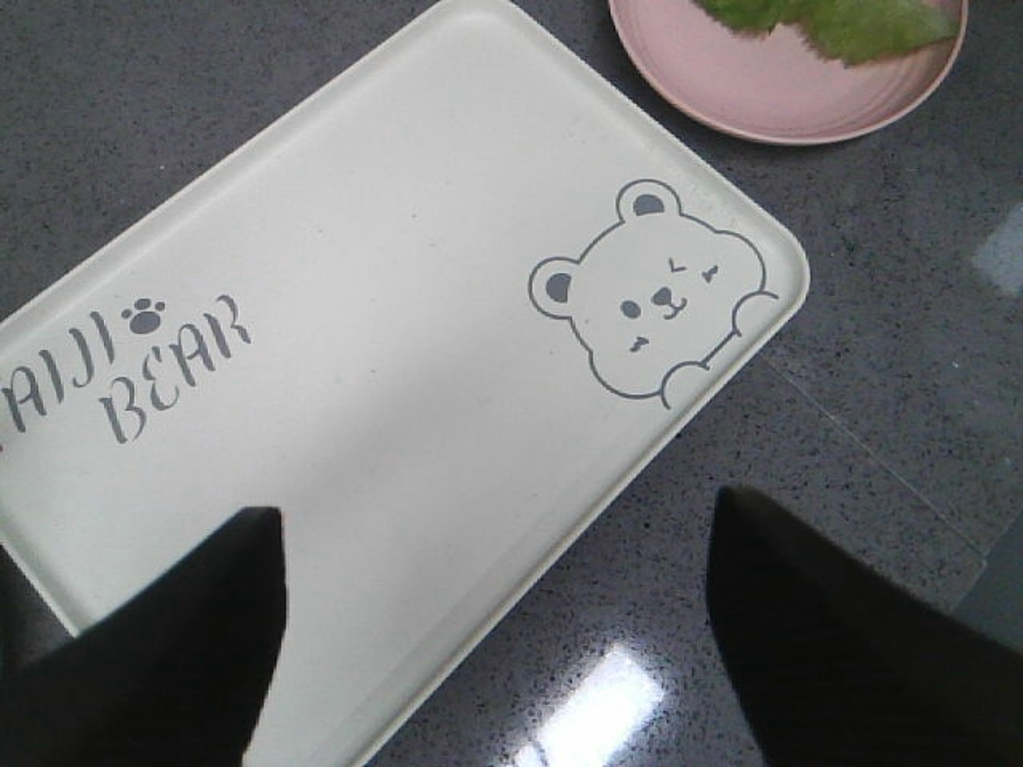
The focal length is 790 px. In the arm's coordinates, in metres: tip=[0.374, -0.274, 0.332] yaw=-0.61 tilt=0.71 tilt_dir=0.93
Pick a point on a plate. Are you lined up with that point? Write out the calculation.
Plate: pixel (764, 88)
Spot straight below the gripper: (465, 597)
Gap right in the image ≈ 0.167 m
Gap up in the image ≈ 0.280 m
Image right, in the arm's axes = (cos(yaw), sin(yaw)) = (cos(-0.61), sin(-0.61)) = (0.820, -0.573)
Image up, in the arm's axes = (-sin(yaw), cos(yaw)) = (0.573, 0.820)
Move = gap right × image right + gap up × image up = 0.167 × (0.820, -0.573) + 0.280 × (0.573, 0.820) = (0.297, 0.134) m
Goal = tip + move = (0.374, -0.274) + (0.297, 0.134) = (0.671, -0.140) m
Distance to move = √(0.297² + 0.134²) = 0.326 m
Lined up (within 0.02 m)? 0.326 ≥ 0.02, so no
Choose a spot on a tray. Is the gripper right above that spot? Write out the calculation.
Tray: pixel (435, 312)
Spot straight below the gripper: (465, 597)
Gap right in the image ≈ -0.018 m
Gap up in the image ≈ 0.140 m
Image right, in the arm's axes = (cos(yaw), sin(yaw)) = (cos(-0.61), sin(-0.61)) = (0.820, -0.573)
Image up, in the arm's axes = (-sin(yaw), cos(yaw)) = (0.573, 0.820)
Move = gap right × image right + gap up × image up = -0.018 × (0.820, -0.573) + 0.140 × (0.573, 0.820) = (0.065, 0.125) m
Goal = tip + move = (0.374, -0.274) + (0.065, 0.125) = (0.439, -0.149) m
Distance to move = √(0.065² + 0.125²) = 0.141 m
Lined up (within 0.02 m)? 0.141 ≥ 0.02, so no
